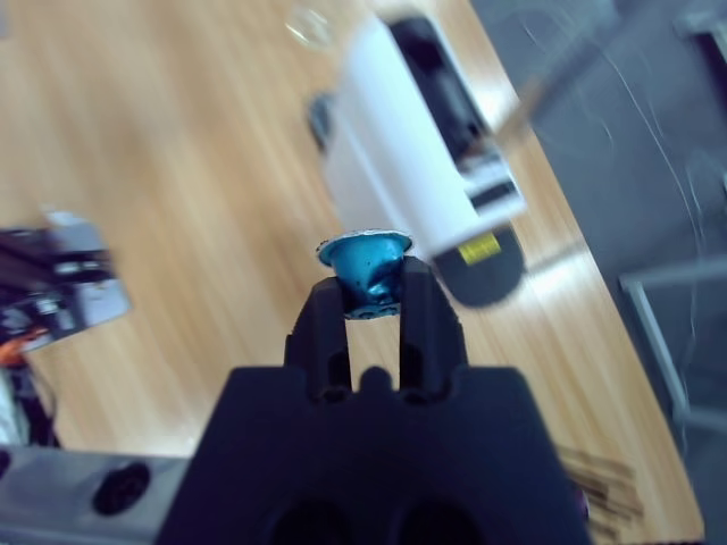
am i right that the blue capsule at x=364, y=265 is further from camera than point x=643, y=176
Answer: no
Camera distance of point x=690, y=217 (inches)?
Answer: Its depth is about 79.0 inches.
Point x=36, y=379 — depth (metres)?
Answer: Point x=36, y=379 sits about 0.333 metres away.
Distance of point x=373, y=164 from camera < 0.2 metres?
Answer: no
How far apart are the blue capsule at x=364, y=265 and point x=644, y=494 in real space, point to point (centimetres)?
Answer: About 75.9 centimetres.
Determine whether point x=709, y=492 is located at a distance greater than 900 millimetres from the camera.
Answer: yes
